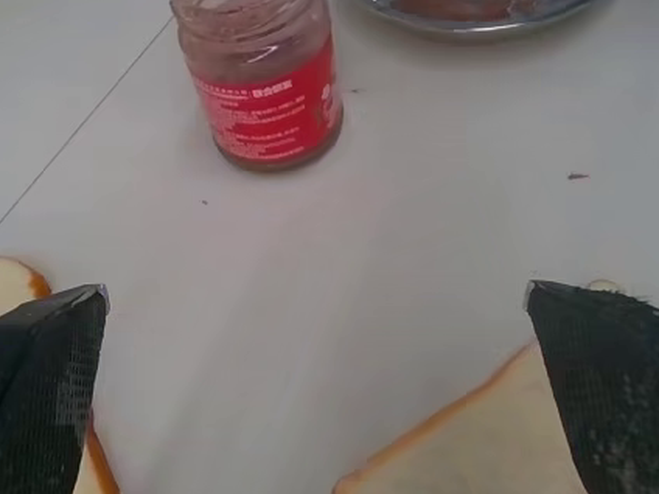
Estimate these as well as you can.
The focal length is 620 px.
Which one is less deep in the scene, pixel <0, 434> or the open jam jar at <257, 50>?
(a) pixel <0, 434>
(b) the open jam jar at <257, 50>
-> a
Next, the distance between pixel <0, 434> and the open jam jar at <257, 50>.
(a) 6.7 inches
(b) 28.7 inches
(c) 3.3 inches
(d) 13.9 inches
-> a
What's the range from the camera to pixel <274, 50>?
(a) 17.3 inches
(b) 8.3 inches
-> b
quick q: pixel <476, 165> farther from cam than pixel <350, 466>?
(a) Yes
(b) No
-> a
what is distance between pixel <350, 466> and pixel <378, 180>
(a) 4.5 inches
(b) 9.9 inches
(c) 21.5 inches
-> a
distance camera pixel <137, 302>
(a) 4.3 inches
(b) 9.1 inches
-> b
what depth is pixel <378, 180> at
(a) 31.2 inches
(b) 9.9 inches
(c) 17.6 inches
-> b
What's the range from the camera to pixel <582, 207>?
(a) 18.1 inches
(b) 9.2 inches
-> b
